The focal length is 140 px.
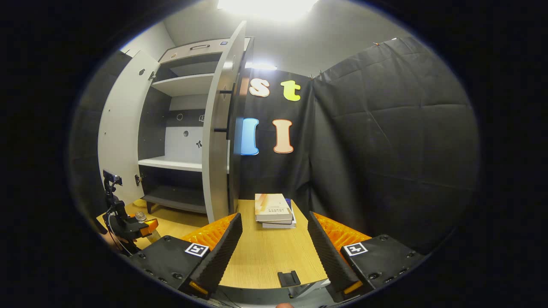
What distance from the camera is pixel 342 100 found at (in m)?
0.80

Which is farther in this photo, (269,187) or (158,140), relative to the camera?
(269,187)

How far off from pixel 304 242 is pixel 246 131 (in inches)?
31.80

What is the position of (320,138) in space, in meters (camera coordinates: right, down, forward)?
(0.369, -0.168, 1.020)

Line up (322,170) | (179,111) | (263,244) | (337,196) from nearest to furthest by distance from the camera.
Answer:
(263,244) < (179,111) < (337,196) < (322,170)

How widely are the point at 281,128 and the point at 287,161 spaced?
0.980 ft

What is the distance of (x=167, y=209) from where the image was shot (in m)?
0.58

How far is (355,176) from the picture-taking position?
70.4 centimetres

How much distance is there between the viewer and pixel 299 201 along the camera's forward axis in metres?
1.11

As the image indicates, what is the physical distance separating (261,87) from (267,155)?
63.9cm

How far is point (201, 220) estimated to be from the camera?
22.60 inches

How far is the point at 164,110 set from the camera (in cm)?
56.2

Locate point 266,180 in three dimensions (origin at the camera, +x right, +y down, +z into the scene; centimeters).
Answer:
(-5.3, 19.8, 101.1)

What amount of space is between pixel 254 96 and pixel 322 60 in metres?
1.58

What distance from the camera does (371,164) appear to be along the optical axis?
0.60 m

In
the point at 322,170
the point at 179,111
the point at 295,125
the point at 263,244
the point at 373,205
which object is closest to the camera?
the point at 263,244

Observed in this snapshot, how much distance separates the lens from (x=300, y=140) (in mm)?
1121

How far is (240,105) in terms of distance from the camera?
1.764ft

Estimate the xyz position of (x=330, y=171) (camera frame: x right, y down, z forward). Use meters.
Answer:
(0.402, 0.118, 0.909)

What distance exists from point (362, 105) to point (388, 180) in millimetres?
504

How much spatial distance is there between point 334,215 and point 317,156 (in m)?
0.53

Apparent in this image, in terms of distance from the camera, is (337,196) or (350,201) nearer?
(350,201)
